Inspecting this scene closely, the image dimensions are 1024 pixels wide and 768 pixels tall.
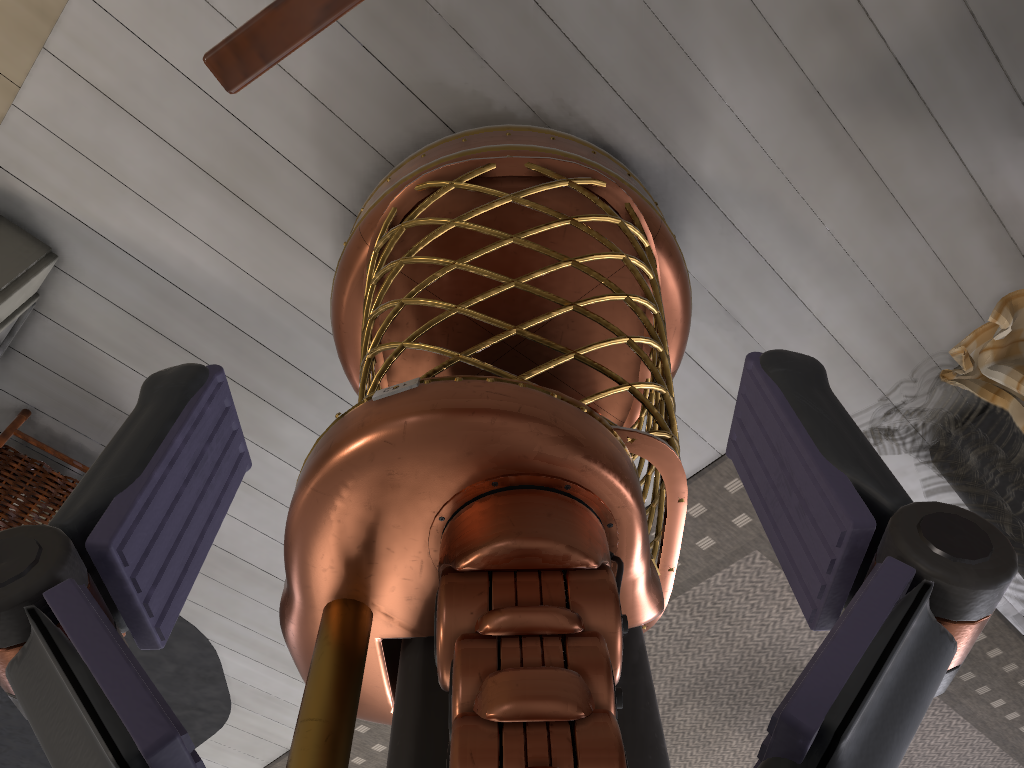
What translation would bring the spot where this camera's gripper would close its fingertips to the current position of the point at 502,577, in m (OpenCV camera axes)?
(-0.003, 0.154, 0.434)

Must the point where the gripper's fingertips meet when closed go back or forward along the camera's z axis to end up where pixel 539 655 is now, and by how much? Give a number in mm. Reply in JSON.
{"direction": "forward", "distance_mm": 370}

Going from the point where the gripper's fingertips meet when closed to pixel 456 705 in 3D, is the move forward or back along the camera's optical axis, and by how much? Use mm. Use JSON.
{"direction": "forward", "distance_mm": 348}

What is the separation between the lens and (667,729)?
204.4 cm

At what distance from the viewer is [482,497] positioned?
24.66 inches

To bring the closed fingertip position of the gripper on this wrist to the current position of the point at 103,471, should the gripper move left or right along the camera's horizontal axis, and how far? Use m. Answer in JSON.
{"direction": "left", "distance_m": 0.056}

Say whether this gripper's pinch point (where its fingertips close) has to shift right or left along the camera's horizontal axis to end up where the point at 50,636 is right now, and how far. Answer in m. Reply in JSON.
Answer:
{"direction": "left", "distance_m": 0.049}

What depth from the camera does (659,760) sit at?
0.668 metres

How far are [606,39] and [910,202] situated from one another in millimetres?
574

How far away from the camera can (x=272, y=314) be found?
48.52 inches

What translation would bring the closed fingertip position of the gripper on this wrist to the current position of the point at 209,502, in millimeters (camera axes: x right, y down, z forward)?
(-48, 16, -15)

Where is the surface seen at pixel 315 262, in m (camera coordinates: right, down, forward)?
(-0.333, -0.206, 1.178)

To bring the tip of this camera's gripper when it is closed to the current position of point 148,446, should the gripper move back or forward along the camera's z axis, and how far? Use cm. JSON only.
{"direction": "back", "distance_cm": 2.8}

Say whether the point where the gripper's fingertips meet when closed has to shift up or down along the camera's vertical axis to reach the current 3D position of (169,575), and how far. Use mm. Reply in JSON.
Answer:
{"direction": "down", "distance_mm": 25}

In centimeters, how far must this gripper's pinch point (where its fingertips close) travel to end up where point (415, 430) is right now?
46.8

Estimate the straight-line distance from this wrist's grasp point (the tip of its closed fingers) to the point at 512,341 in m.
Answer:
0.908

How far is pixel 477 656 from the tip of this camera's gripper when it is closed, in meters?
0.417

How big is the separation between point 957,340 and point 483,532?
3.716 feet

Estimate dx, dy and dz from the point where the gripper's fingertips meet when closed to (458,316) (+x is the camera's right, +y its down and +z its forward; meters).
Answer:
(-0.073, -0.103, 0.879)
